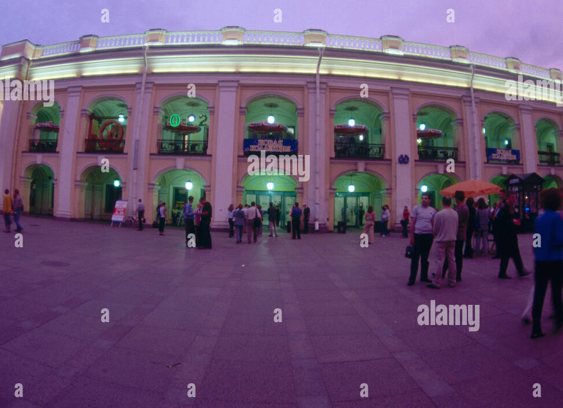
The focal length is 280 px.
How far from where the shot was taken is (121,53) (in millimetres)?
17692

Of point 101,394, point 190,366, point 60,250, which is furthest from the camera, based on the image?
point 60,250

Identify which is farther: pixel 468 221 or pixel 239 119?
pixel 239 119

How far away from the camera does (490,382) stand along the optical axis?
2.69 m

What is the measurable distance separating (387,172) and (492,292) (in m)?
13.6

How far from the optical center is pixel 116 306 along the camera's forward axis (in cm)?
434

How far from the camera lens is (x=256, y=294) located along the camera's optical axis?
5229 mm

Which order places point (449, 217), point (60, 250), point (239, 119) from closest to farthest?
point (449, 217) → point (60, 250) → point (239, 119)

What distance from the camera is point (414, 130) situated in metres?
18.3

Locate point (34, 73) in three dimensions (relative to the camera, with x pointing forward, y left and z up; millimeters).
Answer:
(19556, 17514, 9271)

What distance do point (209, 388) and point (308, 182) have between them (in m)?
15.0

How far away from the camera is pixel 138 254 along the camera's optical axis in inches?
332

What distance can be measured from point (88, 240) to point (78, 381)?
31.4 feet

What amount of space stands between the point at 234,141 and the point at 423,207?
13138mm

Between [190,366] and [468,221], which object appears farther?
[468,221]

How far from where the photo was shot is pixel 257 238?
1377 cm

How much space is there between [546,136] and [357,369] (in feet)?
98.5

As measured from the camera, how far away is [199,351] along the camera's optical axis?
127 inches

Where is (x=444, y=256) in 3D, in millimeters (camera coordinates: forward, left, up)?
(5656, -3190, -1019)

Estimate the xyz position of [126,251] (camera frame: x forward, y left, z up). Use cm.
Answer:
(878, 477, -144)

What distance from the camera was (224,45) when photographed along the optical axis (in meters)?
17.1

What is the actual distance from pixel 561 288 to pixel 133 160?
62.0 ft

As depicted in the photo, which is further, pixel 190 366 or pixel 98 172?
pixel 98 172
